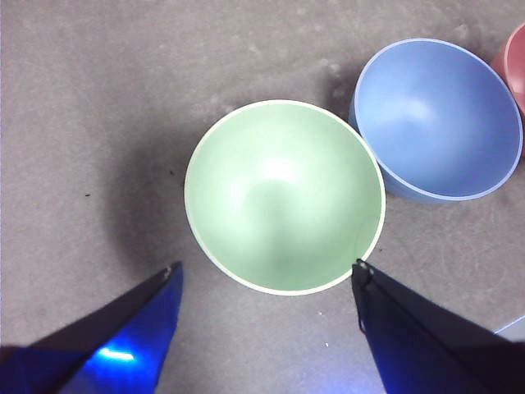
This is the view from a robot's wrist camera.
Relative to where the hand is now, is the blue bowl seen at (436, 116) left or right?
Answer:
right
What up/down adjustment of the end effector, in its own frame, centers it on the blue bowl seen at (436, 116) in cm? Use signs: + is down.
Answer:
-1.5
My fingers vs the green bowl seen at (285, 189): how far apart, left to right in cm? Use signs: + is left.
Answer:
-1.4
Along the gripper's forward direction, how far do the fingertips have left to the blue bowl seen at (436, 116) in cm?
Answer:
27.8
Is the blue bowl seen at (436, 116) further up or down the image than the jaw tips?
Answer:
up
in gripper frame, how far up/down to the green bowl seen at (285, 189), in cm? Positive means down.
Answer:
4.4
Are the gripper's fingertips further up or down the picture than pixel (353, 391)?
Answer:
up
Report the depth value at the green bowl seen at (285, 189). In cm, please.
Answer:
34.9
